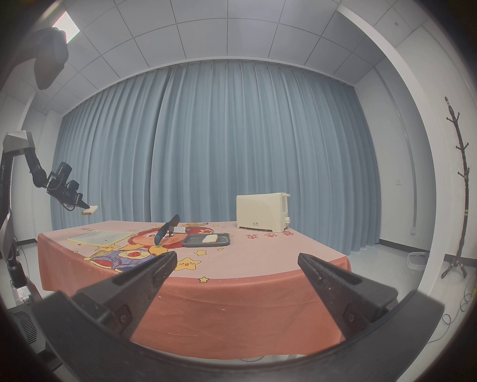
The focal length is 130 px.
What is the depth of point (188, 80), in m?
1.318
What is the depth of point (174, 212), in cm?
124.3
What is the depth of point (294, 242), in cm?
37.6
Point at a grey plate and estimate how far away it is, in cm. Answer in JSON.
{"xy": [192, 240], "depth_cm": 40.5}
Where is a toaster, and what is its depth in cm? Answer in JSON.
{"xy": [262, 211], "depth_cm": 53.3}
